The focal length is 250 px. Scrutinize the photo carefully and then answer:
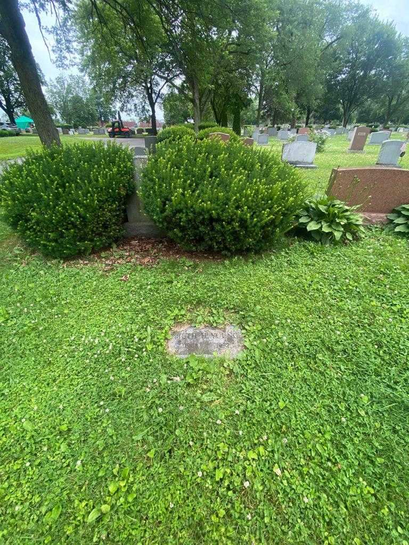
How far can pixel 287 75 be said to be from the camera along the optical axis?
23672 mm

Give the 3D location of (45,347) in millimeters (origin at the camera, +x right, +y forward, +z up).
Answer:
(-1599, 2479, -755)

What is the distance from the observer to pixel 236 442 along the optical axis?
5.81ft

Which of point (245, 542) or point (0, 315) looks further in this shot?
point (0, 315)

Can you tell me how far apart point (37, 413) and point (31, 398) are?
0.54 feet

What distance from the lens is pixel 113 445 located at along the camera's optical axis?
1762mm

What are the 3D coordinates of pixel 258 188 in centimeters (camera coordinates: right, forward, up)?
(74, 338, 115)

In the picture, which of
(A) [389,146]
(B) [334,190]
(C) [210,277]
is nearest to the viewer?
(C) [210,277]

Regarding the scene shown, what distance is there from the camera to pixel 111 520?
4.77 feet

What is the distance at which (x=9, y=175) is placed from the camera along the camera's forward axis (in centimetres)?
389

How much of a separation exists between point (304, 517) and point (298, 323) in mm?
1530

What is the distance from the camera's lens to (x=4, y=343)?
8.39 feet

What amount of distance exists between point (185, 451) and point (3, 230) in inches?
216

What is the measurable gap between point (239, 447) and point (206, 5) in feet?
29.1

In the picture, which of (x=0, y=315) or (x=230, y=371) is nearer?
(x=230, y=371)

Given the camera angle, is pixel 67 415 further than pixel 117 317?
No

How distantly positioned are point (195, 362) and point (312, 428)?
1.05m

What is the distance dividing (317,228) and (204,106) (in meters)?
24.9

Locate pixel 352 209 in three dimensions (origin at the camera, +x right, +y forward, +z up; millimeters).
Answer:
(2580, 4301, 1098)

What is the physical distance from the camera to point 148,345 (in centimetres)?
246

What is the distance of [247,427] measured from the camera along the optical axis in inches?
72.7

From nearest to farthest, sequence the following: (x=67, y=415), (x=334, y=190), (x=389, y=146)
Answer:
1. (x=67, y=415)
2. (x=334, y=190)
3. (x=389, y=146)

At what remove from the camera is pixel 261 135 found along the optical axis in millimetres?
19328
